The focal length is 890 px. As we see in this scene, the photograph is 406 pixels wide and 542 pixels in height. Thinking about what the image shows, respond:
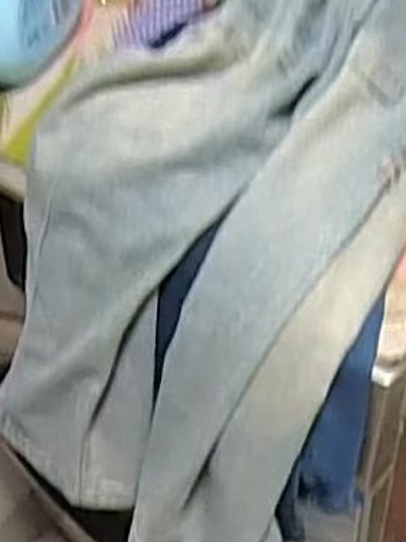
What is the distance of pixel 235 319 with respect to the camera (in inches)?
23.48

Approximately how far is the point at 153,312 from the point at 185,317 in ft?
0.099

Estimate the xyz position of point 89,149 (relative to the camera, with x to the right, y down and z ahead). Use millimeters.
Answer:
(-79, -83, 649)

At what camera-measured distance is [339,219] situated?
60.9 cm

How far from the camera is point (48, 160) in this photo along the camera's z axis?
27.03 inches

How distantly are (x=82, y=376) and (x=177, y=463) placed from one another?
9.9 centimetres

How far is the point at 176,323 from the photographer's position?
0.631 m

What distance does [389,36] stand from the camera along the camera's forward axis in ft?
2.240

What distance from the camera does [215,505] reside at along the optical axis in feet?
2.112

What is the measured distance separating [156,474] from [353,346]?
0.193m

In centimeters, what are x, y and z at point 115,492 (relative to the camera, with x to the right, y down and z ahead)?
(-7.3, 18.3, 72.2)

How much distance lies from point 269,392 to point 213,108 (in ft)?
0.673

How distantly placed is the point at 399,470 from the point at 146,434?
8.18 inches

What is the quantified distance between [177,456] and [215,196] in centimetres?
18.7

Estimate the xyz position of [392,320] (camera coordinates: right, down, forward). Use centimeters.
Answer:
(12.8, 3.4, 60.3)

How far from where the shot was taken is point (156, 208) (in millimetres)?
627

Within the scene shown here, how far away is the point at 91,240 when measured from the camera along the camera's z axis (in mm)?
649

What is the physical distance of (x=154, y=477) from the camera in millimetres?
674
